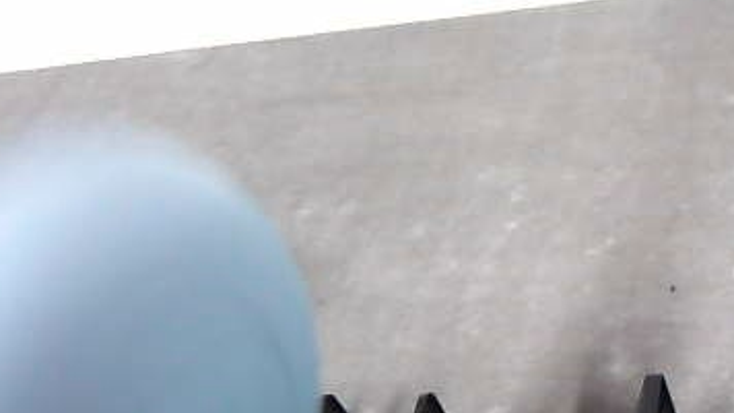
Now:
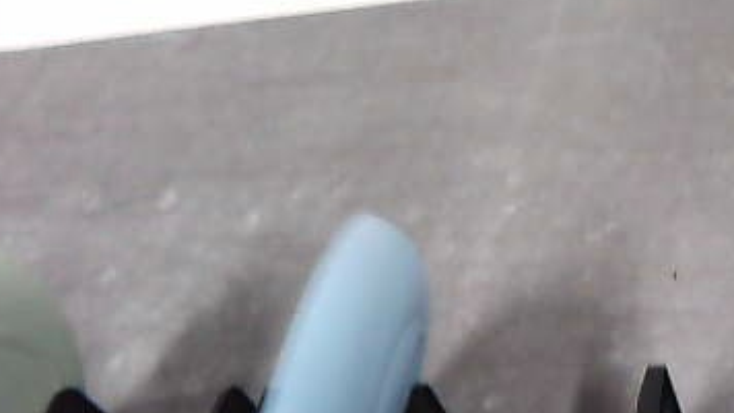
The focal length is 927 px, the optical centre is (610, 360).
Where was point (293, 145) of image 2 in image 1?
[301, 163]
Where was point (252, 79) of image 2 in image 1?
[260, 99]
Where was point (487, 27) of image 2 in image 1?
[490, 48]
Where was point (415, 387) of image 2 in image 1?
[421, 397]
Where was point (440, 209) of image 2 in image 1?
[444, 225]
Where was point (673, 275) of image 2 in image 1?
[670, 289]
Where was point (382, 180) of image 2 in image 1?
[387, 197]
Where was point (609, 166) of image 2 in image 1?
[608, 183]
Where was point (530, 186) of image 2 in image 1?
[532, 203]
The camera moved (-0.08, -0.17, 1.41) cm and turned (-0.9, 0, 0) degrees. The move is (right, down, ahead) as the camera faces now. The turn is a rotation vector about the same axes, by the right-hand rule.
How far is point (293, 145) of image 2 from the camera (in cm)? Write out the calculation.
In image 1: (301, 163)
Lens distortion: small
Without the rotation = (301, 163) rotated by (0.9, 0, 0) degrees = (300, 148)
Disparity in x = 300 - 293 = 7 px, too small to triangulate
Depth ≈ 66.0 cm
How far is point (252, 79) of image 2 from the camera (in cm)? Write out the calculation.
In image 1: (260, 99)
Lens distortion: small
Without the rotation = (260, 99) rotated by (0.9, 0, 0) degrees = (258, 83)
Disparity in x = 258 - 252 = 6 px, too small to triangulate
Depth ≈ 71.8 cm
